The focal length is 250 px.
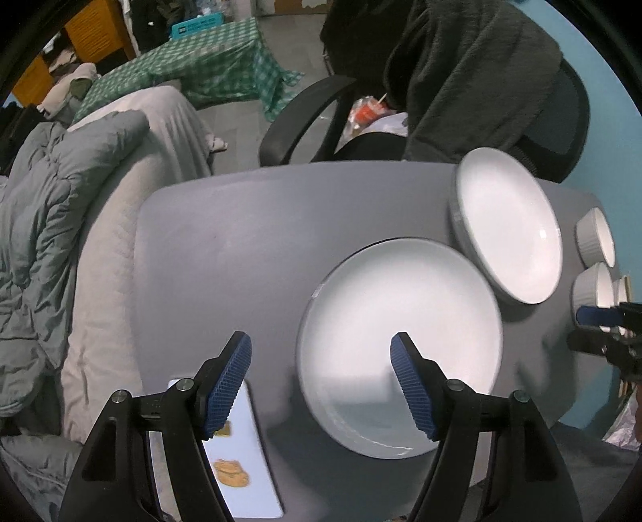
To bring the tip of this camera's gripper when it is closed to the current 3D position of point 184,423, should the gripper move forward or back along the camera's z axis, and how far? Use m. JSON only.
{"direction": "back", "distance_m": 0.077}

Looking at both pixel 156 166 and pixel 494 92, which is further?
pixel 156 166

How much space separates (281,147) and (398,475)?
38.7 cm

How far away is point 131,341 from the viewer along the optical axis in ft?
1.290

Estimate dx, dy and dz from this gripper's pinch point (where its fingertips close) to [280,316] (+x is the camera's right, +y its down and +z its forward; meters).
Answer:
(-0.030, 0.000, 0.051)

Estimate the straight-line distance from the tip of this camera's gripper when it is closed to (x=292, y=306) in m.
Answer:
0.057

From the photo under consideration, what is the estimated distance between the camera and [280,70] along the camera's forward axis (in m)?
1.063

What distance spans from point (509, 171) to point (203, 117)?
1.334 meters

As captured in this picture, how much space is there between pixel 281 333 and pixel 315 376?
42mm

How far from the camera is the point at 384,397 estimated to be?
0.171 meters

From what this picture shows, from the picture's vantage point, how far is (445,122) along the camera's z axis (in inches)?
15.45

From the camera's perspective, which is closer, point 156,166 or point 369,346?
point 369,346

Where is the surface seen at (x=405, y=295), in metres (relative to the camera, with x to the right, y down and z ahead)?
(0.066, 0.020, 0.185)

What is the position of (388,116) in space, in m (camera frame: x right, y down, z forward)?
(0.261, -0.586, 0.794)

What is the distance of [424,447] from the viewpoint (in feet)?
0.453

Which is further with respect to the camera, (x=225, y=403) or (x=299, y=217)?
(x=299, y=217)

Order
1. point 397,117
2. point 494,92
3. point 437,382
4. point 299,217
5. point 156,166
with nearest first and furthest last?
point 437,382, point 299,217, point 494,92, point 156,166, point 397,117

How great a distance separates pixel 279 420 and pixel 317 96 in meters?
0.408

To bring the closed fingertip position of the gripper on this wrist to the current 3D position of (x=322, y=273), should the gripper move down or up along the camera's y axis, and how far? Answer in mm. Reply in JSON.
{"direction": "up", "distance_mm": 32}

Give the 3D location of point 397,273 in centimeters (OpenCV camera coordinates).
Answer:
(5.9, 0.3, 18.3)

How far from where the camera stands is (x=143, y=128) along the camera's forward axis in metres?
0.444

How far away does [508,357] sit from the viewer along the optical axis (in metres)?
0.186

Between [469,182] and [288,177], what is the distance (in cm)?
17.3

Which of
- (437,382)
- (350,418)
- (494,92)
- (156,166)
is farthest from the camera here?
(156,166)

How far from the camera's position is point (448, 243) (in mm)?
207

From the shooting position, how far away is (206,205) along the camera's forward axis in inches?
7.72

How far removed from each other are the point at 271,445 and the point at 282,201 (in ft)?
0.660
